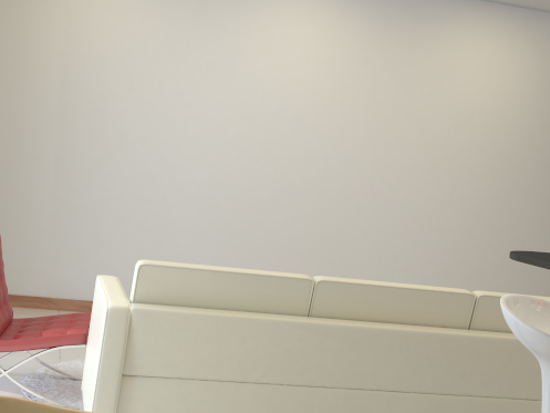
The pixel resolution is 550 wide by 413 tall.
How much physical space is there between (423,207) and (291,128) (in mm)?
1439

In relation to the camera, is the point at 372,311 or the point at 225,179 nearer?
the point at 372,311

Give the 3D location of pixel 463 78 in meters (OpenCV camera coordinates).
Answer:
(1.76, -1.19, 9.00)

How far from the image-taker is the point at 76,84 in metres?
8.26

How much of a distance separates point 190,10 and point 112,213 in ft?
6.08

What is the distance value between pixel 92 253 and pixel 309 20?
2745mm

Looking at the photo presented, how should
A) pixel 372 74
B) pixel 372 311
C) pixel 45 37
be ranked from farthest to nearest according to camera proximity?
pixel 372 74 → pixel 45 37 → pixel 372 311

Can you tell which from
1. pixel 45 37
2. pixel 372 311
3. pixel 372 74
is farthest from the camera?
pixel 372 74

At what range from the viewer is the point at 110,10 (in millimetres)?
8276

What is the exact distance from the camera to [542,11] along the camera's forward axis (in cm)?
914

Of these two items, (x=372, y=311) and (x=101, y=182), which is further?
(x=101, y=182)

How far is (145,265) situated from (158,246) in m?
4.29

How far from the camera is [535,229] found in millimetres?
9259

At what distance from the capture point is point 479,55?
9.03m

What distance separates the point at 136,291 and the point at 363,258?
4846 mm

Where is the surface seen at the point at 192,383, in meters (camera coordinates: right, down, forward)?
(-0.35, 0.75, 4.32)

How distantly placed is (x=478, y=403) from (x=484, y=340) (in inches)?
12.1

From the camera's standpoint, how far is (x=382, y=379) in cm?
449

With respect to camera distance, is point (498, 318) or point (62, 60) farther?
point (62, 60)

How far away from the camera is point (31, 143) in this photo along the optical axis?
323 inches

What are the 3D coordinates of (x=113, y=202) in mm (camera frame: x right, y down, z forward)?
(-1354, -46, 8391)

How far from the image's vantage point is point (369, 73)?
8807 mm

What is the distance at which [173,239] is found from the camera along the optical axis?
336 inches
